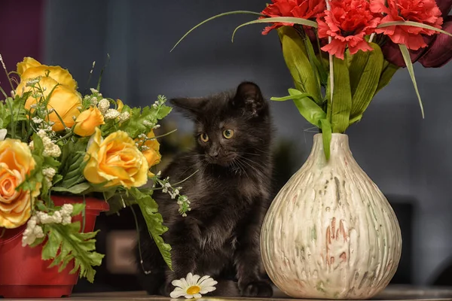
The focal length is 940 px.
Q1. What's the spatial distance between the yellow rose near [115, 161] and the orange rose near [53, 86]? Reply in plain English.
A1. I'd say 4.3 in.

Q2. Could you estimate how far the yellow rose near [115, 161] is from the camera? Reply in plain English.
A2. Approximately 33.4 in.

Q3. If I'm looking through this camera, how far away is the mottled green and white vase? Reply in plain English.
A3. 33.9 in.

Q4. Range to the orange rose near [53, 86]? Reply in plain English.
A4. Looks like 35.5 in.

